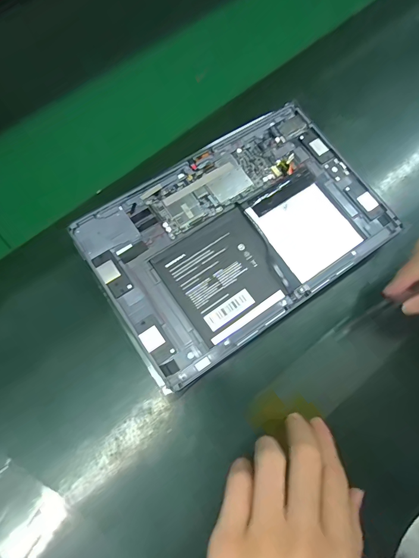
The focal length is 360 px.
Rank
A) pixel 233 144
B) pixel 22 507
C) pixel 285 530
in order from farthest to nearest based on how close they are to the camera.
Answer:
pixel 233 144 → pixel 22 507 → pixel 285 530

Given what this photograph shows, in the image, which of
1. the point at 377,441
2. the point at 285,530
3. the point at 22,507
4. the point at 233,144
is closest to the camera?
the point at 285,530

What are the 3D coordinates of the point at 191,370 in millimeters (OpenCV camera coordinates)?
(-14, 72, 281)

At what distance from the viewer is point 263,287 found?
0.992 feet

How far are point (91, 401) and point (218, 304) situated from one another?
132 mm

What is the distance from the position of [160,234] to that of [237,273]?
0.075 m

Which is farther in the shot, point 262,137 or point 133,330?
point 262,137

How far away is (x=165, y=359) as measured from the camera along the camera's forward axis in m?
0.281

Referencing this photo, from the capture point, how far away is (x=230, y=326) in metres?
0.292

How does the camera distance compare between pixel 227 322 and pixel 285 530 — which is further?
pixel 227 322

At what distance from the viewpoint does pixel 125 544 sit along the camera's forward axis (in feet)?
0.861

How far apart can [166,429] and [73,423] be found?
0.249ft

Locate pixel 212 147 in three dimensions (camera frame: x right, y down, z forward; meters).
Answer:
(0.003, -0.126, 0.343)

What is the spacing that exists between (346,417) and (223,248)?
0.249 metres

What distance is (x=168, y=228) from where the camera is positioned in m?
0.316

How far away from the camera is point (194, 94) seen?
4.582 ft

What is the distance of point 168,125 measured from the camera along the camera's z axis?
4.652 feet

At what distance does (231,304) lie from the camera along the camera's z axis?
0.298 meters

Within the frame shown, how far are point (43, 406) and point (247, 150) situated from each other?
293mm

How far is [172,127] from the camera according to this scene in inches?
56.22

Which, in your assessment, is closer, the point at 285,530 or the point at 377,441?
the point at 285,530

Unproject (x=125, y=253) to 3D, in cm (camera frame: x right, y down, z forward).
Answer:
(-7.2, -2.2, 30.7)

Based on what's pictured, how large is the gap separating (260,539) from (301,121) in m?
0.348
